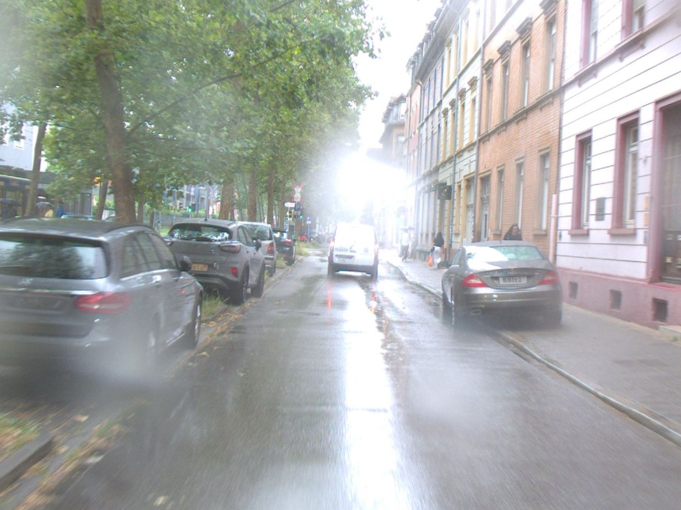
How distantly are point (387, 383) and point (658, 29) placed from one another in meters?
8.60

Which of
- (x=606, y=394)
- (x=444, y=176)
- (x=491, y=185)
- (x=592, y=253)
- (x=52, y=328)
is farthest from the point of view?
(x=444, y=176)

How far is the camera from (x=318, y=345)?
11.9 metres

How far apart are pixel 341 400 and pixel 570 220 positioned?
12512mm

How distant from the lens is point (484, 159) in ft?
103

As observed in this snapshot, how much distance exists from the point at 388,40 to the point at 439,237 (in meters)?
24.4

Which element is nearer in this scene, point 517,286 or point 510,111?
point 517,286

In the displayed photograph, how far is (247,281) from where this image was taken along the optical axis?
16783mm

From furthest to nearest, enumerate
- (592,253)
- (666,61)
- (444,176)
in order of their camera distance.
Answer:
(444,176), (592,253), (666,61)

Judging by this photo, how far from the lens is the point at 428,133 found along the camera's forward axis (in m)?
50.9

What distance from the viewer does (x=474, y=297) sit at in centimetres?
1421

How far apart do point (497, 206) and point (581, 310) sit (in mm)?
11604

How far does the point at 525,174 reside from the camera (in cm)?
2431

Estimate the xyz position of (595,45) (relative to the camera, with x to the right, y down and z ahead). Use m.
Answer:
(5.48, -4.29, 18.88)

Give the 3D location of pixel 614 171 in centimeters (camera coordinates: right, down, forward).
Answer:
(513, -149, 1649)

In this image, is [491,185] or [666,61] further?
[491,185]

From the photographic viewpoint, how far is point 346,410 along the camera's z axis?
25.1 ft

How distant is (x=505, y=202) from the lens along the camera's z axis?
89.0ft

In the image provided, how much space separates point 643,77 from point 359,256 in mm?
15982

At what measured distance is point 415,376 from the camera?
9.68 m

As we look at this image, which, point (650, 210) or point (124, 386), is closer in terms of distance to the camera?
point (124, 386)

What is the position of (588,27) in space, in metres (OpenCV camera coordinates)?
(5.35, -4.68, 18.94)

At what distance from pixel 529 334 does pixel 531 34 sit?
12780 mm
